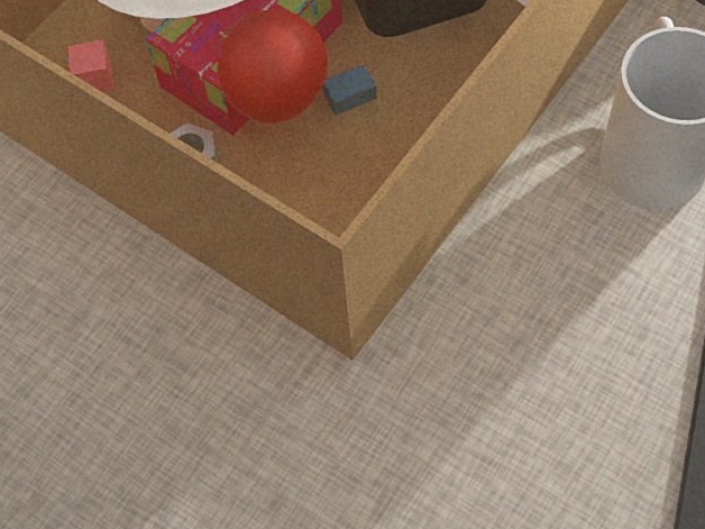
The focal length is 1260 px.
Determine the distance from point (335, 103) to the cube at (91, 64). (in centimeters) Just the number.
19.7
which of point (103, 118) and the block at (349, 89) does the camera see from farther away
block at (349, 89)
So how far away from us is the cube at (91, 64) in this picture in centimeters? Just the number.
99.7
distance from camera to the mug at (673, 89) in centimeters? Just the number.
94.7
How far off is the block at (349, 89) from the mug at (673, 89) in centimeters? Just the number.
24.6
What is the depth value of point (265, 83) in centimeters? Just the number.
88.0
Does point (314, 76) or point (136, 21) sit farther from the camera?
point (136, 21)
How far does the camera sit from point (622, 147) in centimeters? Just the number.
91.1
